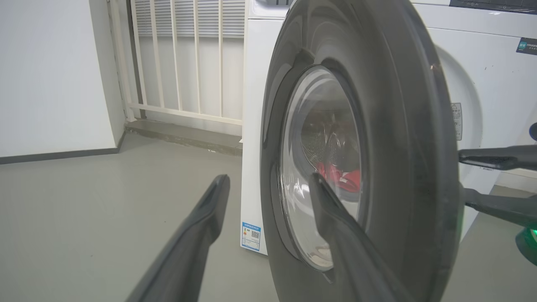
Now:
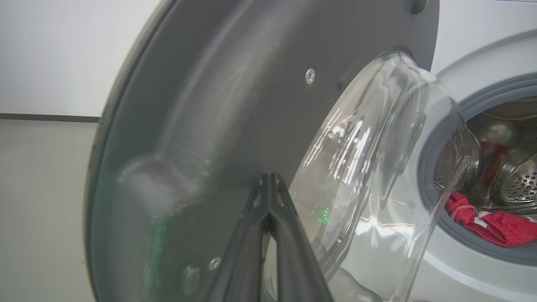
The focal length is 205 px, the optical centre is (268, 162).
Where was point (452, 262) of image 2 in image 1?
hidden
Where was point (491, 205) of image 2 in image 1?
[346, 169]
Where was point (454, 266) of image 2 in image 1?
hidden
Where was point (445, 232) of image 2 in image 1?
hidden
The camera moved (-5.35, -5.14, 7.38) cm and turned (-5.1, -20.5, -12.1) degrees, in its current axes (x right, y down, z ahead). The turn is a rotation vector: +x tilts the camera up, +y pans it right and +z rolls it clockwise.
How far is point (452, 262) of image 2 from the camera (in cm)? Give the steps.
Same point in image 1: hidden, so can't triangulate
Depth by eye ≈ 43.6 cm
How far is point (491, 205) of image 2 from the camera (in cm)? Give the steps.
Same point in image 1: (346, 169)
Lens distortion: too large to triangulate
Depth by eye ≈ 41.5 cm
